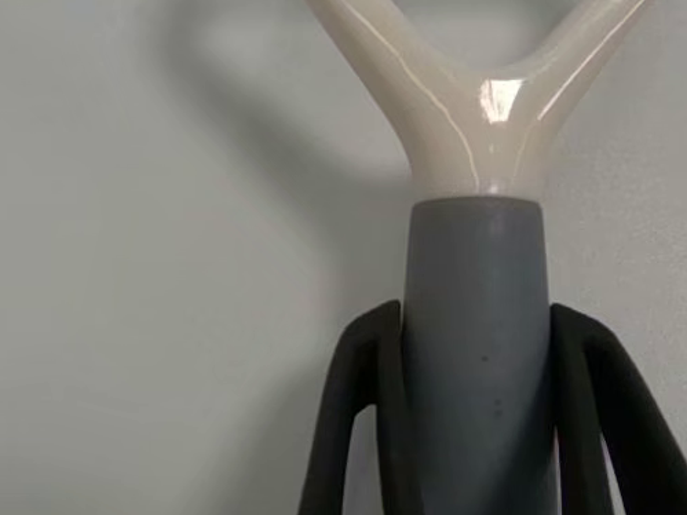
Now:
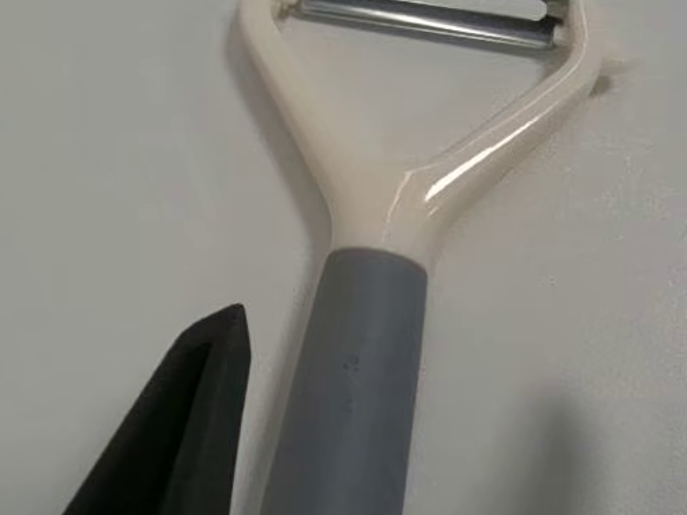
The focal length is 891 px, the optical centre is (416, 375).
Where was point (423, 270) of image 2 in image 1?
moved
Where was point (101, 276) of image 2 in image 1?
[5, 302]
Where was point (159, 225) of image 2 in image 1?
[70, 244]
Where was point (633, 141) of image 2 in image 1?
[603, 143]
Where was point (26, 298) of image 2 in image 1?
out of view
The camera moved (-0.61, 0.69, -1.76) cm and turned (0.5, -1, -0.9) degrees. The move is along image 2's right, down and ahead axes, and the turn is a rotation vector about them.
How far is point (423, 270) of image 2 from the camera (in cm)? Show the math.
In image 1: it moved, so can't triangulate
Estimated depth ≈ 15.3 cm
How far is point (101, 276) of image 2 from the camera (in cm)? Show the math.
In image 1: (5, 302)
Lens distortion: small
Without the rotation = (5, 302) rotated by (-0.5, 1, 0.9) degrees = (25, 304)
Shift in x = 25 − 101 = -76 px
Pixels from centre = 25 − 416 = -391 px
Depth = (focal length × move right − pixels from centre × move ahead) ÷ shift = (891 × (-0.61) − (-391) × (-1.76)) ÷ (-76) = (-543.51 − 688.16) ÷ (-76) = -1231.67 ÷ (-76) = 16.2 cm
